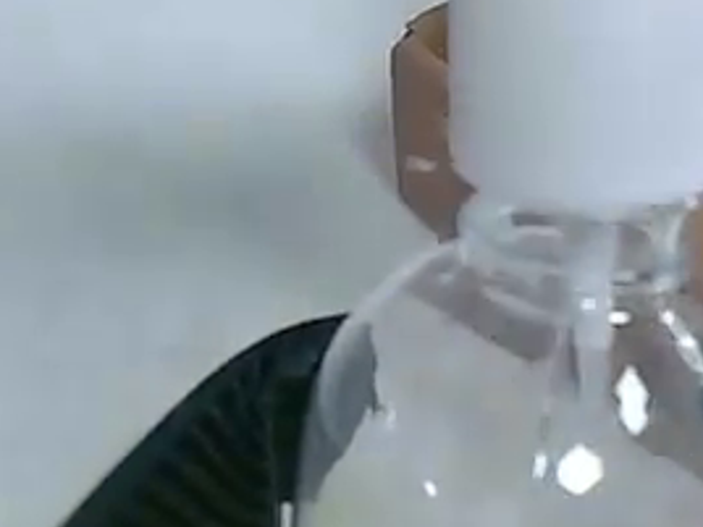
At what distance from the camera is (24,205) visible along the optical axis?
1.076 feet

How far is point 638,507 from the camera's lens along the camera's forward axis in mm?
111

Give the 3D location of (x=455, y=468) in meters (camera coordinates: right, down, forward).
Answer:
(0.010, 0.019, 0.113)

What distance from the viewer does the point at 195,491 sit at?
10.6cm

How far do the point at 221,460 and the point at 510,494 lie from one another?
27mm

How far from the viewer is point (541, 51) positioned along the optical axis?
9.3 cm

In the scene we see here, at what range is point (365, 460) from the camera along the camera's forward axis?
11.4 cm

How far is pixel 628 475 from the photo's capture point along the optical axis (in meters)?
0.110

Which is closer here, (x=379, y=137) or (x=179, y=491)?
(x=179, y=491)

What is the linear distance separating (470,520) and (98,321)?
20.0 centimetres

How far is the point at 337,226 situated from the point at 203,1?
0.366 ft

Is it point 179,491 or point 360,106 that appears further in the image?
point 360,106

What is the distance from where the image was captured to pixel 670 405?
109mm

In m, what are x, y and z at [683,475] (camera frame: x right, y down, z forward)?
(0.031, 0.020, 0.110)

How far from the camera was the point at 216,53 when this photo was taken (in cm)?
37.3

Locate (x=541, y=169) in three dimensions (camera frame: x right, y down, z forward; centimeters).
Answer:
(1.6, -0.8, 9.8)

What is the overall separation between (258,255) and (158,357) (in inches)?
1.52

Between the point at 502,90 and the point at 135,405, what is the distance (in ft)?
0.657

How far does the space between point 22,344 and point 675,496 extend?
214 mm

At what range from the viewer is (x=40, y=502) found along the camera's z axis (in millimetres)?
266
